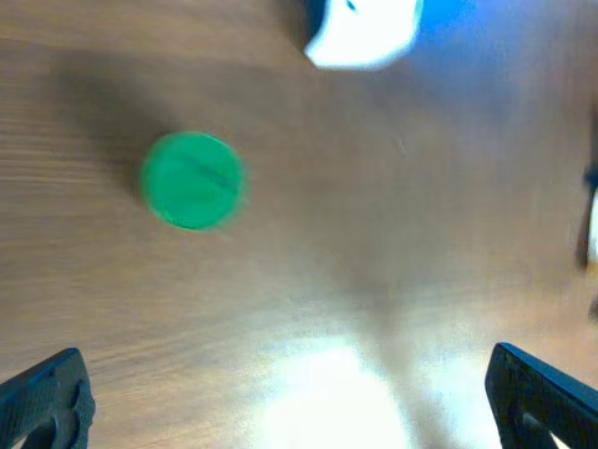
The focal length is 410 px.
Question: Estimate, in the real 3D scene, the distance from pixel x=226, y=50 to pixel x=228, y=139. I need it in inches. Round it. Digits only.
Answer: 3

Question: Of the two, pixel x=454, y=82 and pixel x=212, y=213, which one is farther back?
Answer: pixel x=454, y=82

Question: What depth does the camera see pixel x=228, y=139 at in inches? Round it. Digits only.
Answer: 14

Question: Quick one: depth of pixel x=341, y=391 in inches? Round it. Digits only.
Answer: 17

Question: What's the range from the camera to pixel x=256, y=157 in inches? Round it. Digits only.
Answer: 15

Question: In terms of distance from the camera, does pixel x=62, y=210 exceed pixel x=226, y=50? True or false?
Answer: False

Question: Based on this photo, what's the distance between pixel x=256, y=157 and pixel x=62, y=210 in inches? Round it. Digits only.
Answer: 7

